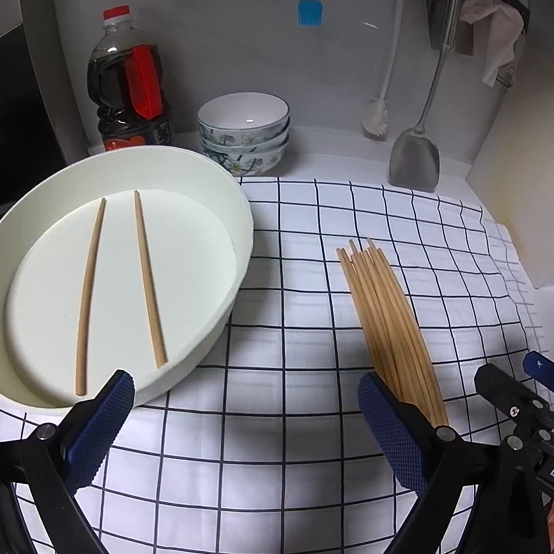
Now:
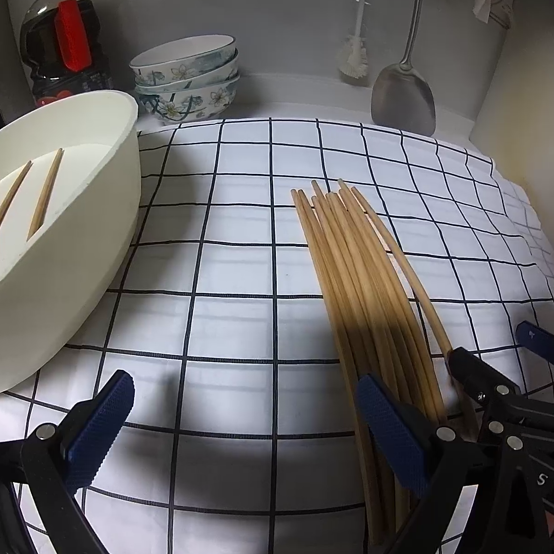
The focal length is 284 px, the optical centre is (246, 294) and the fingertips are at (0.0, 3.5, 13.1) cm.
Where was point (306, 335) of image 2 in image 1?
[352, 353]
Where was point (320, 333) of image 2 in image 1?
[360, 352]
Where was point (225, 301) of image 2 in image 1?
[300, 332]
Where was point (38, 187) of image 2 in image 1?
[128, 227]
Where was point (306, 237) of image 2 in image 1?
[349, 286]
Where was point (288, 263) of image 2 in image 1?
[339, 305]
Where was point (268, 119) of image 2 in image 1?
[313, 181]
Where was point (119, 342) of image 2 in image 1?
[235, 361]
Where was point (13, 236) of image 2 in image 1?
[124, 268]
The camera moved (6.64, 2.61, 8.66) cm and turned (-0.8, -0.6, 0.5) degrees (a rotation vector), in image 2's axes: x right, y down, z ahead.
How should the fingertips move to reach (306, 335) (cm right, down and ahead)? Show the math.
Same point in image 1: (352, 353)
Lens distortion: too large to triangulate
Estimated depth ≈ 15.1 cm
Right of the camera = (x − centre x) × depth / focal length = (306 − 246) × 15.1 / 284 = 3.2 cm
Down from the camera = (y − centre y) × depth / focal length = (335 − 294) × 15.1 / 284 = 2.2 cm
Offset = (right, down, depth) − fingertips = (3.2, 2.2, 15.1) − (0.0, 3.5, 13.1) = (3.2, -1.3, 2.0) cm
Between the fingers? no
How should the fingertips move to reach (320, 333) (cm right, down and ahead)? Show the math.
Same point in image 1: (360, 352)
Lens distortion: too large to triangulate
Estimated depth ≈ 15.1 cm
Right of the camera ≈ 4.1 cm
Down from the camera ≈ 2.2 cm
Offset = (right, down, depth) − fingertips = (4.1, 2.2, 15.1) − (0.0, 3.5, 13.1) = (4.1, -1.3, 2.0) cm
Between the fingers? no
